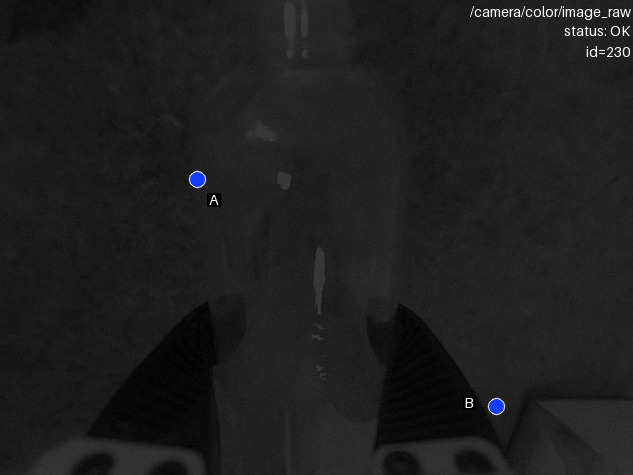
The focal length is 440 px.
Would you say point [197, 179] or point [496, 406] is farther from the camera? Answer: point [496, 406]
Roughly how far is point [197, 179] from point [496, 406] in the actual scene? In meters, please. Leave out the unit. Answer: 0.200
